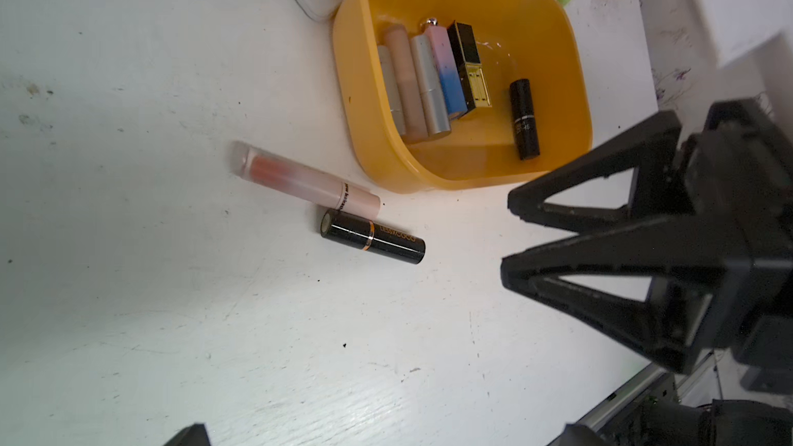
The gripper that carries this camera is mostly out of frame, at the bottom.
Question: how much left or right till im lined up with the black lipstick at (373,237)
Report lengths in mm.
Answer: left 16 millimetres

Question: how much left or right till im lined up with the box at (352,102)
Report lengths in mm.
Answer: left 29 millimetres

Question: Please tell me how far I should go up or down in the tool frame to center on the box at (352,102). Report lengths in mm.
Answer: up 64 millimetres

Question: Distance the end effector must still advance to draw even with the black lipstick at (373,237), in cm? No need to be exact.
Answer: 15 centimetres

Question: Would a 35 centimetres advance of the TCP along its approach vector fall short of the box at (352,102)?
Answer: no

